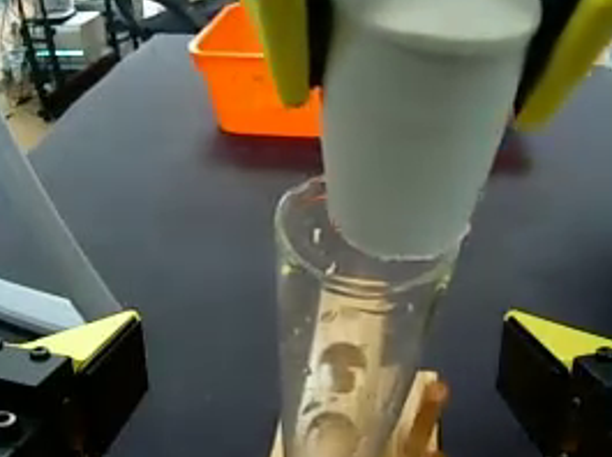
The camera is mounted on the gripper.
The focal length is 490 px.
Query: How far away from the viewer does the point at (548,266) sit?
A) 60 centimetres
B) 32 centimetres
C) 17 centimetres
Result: B) 32 centimetres
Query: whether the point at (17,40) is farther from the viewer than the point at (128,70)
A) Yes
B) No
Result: A) Yes
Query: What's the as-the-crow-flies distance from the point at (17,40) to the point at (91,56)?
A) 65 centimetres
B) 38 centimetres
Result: A) 65 centimetres
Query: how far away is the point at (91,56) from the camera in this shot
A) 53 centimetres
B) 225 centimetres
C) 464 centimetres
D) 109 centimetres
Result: B) 225 centimetres
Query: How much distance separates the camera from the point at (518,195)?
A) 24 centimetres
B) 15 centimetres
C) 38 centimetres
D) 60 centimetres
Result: C) 38 centimetres
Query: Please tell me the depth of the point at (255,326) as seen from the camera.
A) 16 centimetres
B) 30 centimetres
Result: B) 30 centimetres
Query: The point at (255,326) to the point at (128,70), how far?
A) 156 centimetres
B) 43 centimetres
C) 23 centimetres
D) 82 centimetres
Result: B) 43 centimetres
